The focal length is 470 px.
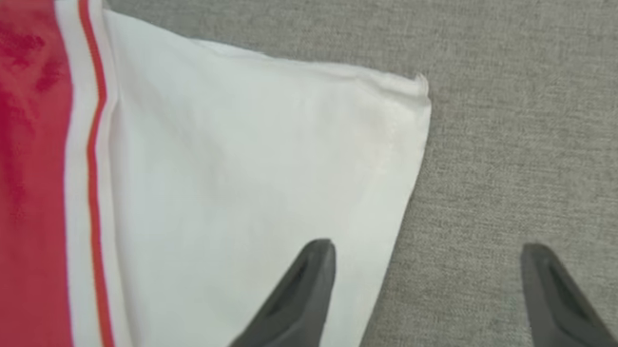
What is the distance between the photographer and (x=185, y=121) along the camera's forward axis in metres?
0.17

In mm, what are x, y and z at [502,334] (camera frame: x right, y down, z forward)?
(59, 50, 132)

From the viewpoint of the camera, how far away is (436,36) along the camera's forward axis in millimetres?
171

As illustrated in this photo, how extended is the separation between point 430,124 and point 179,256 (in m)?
0.09

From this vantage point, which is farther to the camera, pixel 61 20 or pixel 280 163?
pixel 61 20

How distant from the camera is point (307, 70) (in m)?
0.17

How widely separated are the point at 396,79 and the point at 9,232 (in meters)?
0.14

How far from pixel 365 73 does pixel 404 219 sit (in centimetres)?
5.3

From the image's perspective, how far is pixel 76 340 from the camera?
15.1 centimetres

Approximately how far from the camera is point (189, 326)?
15.0cm

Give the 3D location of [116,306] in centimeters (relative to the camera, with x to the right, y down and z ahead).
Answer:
(-5.8, 4.1, 15.4)

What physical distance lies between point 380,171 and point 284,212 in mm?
34

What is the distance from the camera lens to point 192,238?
0.520 ft

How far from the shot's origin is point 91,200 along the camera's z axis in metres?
0.17

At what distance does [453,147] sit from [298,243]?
61 millimetres

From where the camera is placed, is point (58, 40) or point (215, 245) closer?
point (215, 245)

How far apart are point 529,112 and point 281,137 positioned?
8.5cm

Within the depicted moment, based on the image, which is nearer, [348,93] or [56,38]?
[348,93]

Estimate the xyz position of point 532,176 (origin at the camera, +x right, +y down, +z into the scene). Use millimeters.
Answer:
(73, 0, 144)

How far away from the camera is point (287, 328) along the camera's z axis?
82mm

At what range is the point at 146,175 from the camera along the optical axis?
6.62 inches
